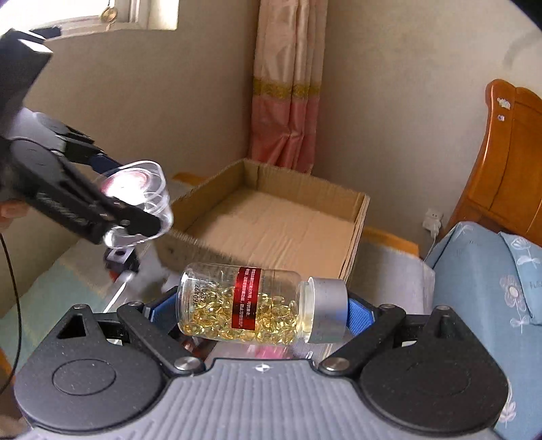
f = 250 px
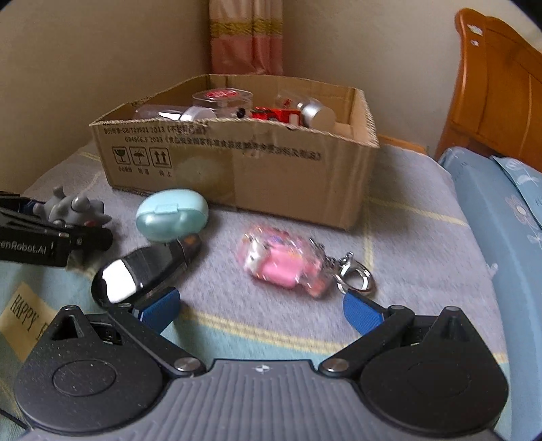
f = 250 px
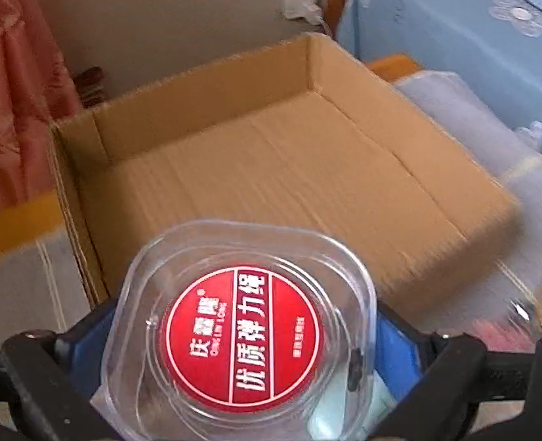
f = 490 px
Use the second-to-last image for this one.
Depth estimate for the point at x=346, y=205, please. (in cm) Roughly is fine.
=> 18 cm
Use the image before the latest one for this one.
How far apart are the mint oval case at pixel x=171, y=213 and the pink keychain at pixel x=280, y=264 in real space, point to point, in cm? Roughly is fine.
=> 9 cm
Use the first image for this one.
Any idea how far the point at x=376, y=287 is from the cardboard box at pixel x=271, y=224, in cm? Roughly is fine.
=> 20 cm
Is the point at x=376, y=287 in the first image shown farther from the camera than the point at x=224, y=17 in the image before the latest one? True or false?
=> false
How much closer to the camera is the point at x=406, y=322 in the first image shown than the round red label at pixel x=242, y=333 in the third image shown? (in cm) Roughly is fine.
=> 4 cm
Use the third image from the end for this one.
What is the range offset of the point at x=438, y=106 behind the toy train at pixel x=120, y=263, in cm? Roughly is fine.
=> 46 cm
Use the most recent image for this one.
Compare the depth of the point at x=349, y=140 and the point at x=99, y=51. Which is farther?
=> the point at x=99, y=51
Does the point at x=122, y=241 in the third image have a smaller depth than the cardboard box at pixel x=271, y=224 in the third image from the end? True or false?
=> true
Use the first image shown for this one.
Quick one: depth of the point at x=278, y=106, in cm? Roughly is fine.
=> 76 cm
